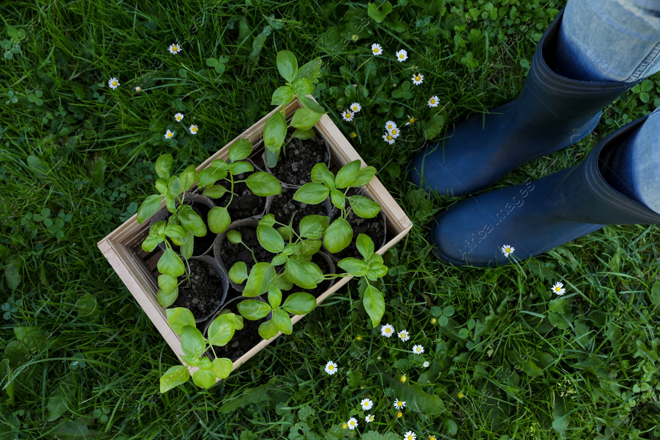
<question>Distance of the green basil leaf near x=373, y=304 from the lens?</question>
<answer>686 millimetres</answer>
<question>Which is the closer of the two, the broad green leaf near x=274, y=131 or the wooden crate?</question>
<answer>the broad green leaf</answer>
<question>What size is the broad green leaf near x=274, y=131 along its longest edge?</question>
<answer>49 millimetres</answer>
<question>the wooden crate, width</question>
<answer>253 millimetres</answer>
